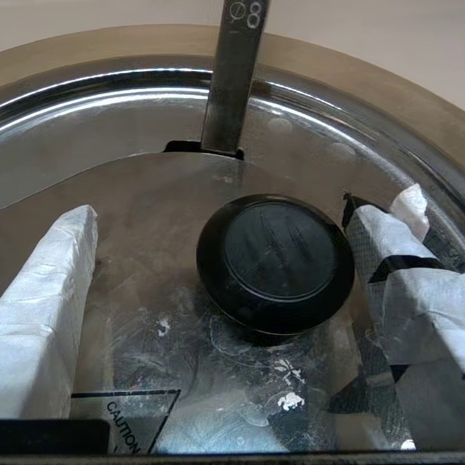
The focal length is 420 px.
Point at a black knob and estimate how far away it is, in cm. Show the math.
Position in the image: (276, 270)
Opposite edges: (220, 209), (329, 318)
Size in the image = √((329 - 220)² + (318 - 209)²) = 154 px
Real size ≈ 4.3 cm
Distance from the camera = focal length × real size / size in the image = 420 × 4.3 / 154 = 11.7 cm
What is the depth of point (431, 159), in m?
0.161
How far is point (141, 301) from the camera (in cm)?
13.1
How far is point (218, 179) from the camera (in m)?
0.157
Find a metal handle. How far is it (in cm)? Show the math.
Position in the image: (241, 70)
Opposite edges: (213, 71), (251, 78)
Size in the image = √((251 - 213)² + (78 - 71)²) = 39 px
Real size ≈ 1.4 cm
Distance from the camera = focal length × real size / size in the image = 420 × 1.4 / 39 = 15.1 cm
